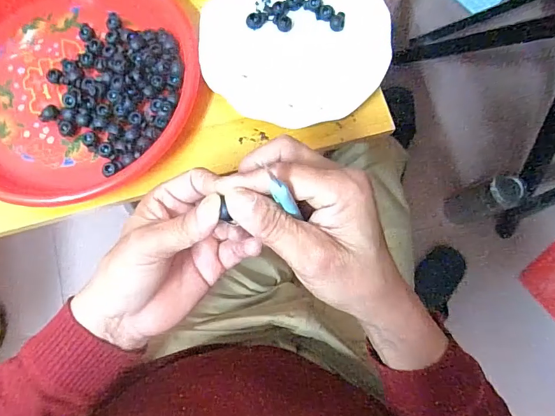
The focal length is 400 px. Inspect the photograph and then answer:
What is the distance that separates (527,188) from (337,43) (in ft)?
1.759

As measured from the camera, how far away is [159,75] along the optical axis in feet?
1.236

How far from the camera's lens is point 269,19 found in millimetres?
404

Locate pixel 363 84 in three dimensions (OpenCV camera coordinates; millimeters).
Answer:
(83, -120, 382)

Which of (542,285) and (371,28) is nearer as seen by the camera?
(371,28)

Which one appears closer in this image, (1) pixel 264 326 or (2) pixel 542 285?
(1) pixel 264 326

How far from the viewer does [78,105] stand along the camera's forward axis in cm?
36.8

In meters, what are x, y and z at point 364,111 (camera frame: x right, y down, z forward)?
(0.086, -0.096, 0.393)

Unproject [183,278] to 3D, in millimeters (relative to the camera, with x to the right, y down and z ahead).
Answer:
(-70, 52, 290)

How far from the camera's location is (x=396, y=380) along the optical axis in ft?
1.152

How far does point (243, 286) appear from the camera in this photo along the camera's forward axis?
43.2cm

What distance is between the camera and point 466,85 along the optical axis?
0.840 m

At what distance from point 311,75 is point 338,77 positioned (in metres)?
0.027

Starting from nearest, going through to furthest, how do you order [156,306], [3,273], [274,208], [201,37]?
[274,208] → [156,306] → [201,37] → [3,273]

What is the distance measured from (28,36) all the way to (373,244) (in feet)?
1.338

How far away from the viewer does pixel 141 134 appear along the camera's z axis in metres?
0.370

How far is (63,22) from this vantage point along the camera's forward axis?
40.3cm

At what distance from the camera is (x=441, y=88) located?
906 millimetres

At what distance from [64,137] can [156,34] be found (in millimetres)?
136

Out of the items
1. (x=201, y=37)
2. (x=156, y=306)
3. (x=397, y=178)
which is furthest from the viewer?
(x=397, y=178)

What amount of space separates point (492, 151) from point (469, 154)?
6.6 cm

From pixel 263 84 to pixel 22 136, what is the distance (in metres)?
0.242

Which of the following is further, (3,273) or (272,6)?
(3,273)
